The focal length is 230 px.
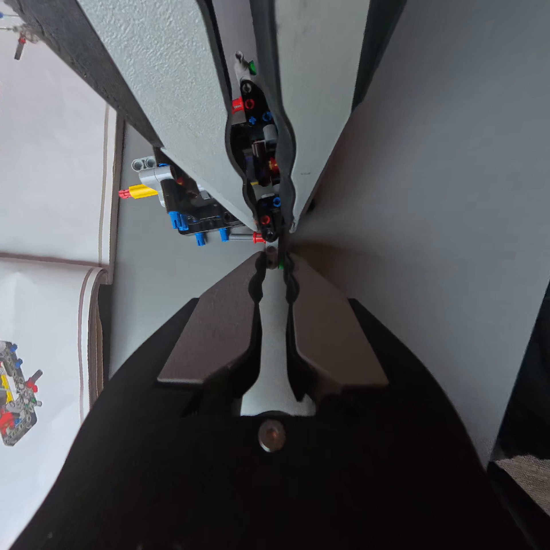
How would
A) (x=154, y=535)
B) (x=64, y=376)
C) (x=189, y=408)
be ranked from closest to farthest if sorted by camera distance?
(x=154, y=535)
(x=189, y=408)
(x=64, y=376)

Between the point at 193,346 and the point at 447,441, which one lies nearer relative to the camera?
the point at 447,441

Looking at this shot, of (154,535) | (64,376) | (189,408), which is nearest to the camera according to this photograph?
(154,535)

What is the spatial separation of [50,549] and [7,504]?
0.754ft

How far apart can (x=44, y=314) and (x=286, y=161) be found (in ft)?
0.568

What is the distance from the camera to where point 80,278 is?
0.143 m

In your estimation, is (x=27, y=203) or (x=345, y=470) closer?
(x=345, y=470)

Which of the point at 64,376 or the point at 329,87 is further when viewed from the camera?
the point at 64,376

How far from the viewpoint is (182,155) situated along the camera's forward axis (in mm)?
78

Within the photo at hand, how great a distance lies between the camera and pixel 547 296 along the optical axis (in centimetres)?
18.1

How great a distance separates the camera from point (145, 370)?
6.7 centimetres

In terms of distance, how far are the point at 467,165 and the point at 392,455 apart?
0.592ft

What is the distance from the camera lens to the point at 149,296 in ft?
0.518

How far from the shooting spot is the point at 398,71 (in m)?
0.148

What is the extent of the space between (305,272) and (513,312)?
0.153m

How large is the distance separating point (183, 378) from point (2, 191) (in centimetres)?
19.5

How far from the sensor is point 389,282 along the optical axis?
0.508 ft

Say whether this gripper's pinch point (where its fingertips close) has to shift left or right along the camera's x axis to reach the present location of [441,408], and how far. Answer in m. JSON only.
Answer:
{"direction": "right", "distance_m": 0.042}

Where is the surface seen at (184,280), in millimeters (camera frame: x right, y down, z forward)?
(-62, 3, 157)

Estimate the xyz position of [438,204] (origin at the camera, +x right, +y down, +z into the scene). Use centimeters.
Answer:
(10.7, -4.7, 15.2)

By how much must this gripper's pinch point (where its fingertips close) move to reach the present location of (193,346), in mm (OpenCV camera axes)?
(-26, 38, -78)

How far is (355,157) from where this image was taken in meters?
0.151

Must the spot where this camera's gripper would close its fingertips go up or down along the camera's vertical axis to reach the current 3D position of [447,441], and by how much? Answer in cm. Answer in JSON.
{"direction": "down", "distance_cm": 5.3}

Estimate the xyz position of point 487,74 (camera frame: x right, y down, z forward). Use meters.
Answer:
(0.136, -0.128, 0.147)

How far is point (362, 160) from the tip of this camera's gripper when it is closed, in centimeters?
8.4

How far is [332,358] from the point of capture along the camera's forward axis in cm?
7.1

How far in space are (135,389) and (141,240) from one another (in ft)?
0.396
